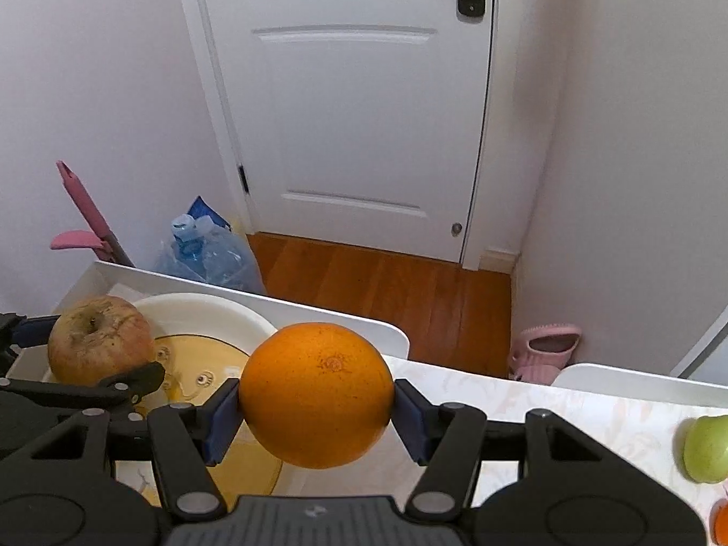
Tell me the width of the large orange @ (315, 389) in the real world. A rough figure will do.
49 millimetres.
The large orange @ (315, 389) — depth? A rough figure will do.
116 millimetres.
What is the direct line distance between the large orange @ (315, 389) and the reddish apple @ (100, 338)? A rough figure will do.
151 millimetres.
